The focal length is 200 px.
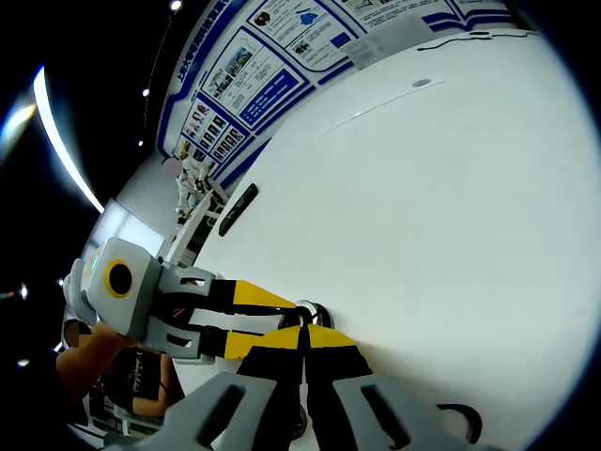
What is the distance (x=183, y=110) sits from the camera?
2.269 meters

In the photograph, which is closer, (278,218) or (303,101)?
(278,218)

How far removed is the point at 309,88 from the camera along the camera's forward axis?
69.79 inches

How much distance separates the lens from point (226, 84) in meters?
1.839

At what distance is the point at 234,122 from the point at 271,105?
0.670m

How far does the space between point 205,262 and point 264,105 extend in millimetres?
2306

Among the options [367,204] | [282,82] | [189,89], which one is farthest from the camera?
[189,89]

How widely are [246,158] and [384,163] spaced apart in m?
3.133

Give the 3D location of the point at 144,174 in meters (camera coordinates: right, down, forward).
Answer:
(-3.499, -1.276, 3.163)

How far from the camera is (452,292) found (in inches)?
3.45

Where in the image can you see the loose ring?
(457,419)

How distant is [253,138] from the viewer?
257.4cm

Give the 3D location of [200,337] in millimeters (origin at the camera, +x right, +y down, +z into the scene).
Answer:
(-73, 74, 112)

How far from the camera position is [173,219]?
350.0cm

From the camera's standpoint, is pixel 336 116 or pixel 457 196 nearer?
pixel 457 196

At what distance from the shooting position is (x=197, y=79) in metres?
1.774

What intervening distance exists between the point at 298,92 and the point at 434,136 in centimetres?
224.6

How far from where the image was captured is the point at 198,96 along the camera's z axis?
79.74 inches
